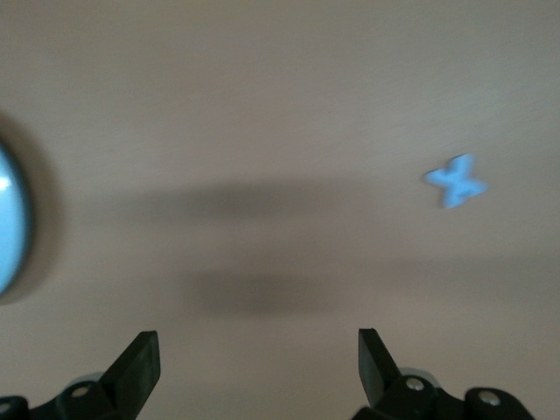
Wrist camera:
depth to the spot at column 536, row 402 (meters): 0.269
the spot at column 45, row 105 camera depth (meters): 0.293
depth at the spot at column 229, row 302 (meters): 0.296
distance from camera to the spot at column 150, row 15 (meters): 0.267
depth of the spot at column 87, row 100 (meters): 0.286
